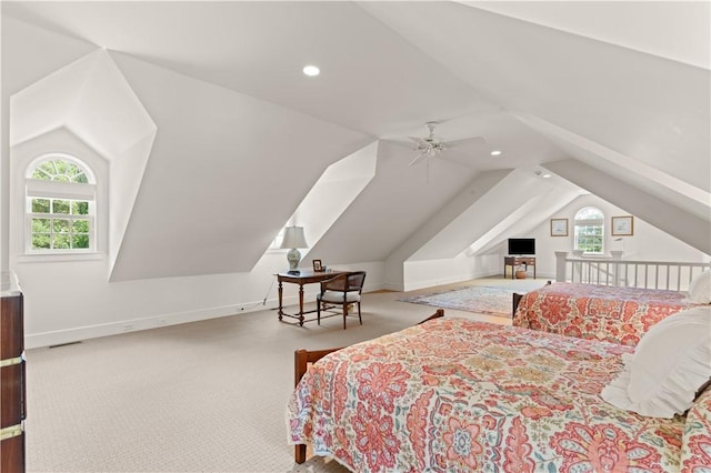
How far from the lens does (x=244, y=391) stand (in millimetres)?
2848

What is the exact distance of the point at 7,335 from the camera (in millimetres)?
1080

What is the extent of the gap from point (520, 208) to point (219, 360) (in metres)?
7.48

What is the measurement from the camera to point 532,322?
3730mm

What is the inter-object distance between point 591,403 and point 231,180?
12.5 feet

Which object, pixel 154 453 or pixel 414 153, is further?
pixel 414 153

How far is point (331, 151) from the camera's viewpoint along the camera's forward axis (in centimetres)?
448

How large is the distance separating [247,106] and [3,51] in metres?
1.63

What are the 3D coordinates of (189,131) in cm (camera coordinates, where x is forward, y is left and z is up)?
(334, 154, 97)

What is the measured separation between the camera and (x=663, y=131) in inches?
56.7

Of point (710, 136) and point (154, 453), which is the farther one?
point (154, 453)

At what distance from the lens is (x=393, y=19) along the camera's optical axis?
199cm

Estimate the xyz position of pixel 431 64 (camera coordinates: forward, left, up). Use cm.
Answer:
(269, -57, 128)

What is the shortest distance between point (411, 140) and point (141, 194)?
10.5 feet

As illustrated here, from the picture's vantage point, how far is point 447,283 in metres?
9.12

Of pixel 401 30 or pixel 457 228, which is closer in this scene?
pixel 401 30

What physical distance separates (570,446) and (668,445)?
0.27m

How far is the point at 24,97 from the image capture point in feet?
9.08

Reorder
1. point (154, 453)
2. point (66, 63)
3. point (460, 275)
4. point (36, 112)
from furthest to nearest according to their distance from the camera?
point (460, 275) → point (36, 112) → point (66, 63) → point (154, 453)

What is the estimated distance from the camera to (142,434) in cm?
223

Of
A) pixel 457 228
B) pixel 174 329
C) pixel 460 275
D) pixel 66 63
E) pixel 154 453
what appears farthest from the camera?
pixel 460 275

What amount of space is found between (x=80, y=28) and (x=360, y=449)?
292 centimetres

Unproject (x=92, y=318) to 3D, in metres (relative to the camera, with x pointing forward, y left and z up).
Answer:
(4.29, 3.11, -0.97)
